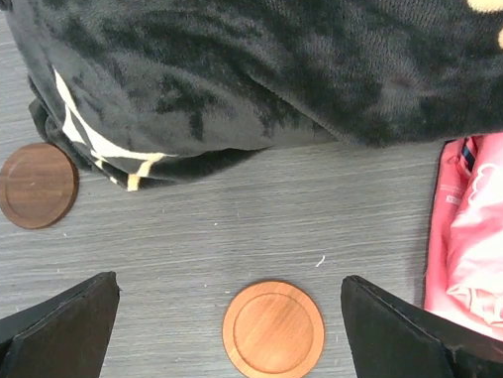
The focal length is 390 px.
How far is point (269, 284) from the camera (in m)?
0.345
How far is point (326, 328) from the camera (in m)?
0.339
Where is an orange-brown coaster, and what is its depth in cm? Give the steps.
Position in the image: (272, 321)
Opposite edges: (223, 332), (324, 332)
Size in the image = 324 - 223 = 101 px
Physical size ≈ 8.8 cm
Distance from the camera = focal length × physical size / size in the image = 390 × 8.8 / 101 = 34.0 cm
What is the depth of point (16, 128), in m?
0.414
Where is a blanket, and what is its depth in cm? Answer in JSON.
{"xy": [160, 88], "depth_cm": 24.6}
